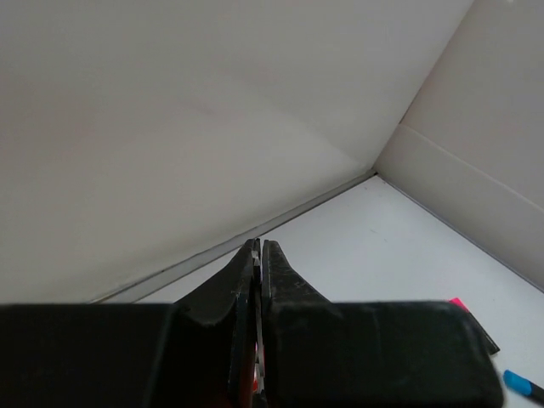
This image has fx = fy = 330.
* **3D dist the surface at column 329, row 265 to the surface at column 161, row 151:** 37.0 cm.
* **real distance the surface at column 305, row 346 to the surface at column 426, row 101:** 98.4 cm.
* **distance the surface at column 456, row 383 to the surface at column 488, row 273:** 88.9 cm.
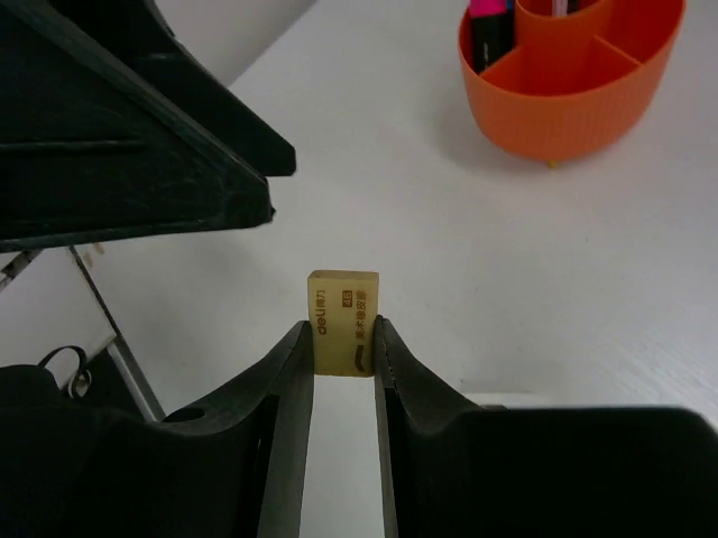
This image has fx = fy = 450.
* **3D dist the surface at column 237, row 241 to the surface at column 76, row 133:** 35.9 cm.
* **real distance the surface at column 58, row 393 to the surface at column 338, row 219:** 27.4 cm.
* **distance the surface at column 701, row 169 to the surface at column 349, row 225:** 28.5 cm.
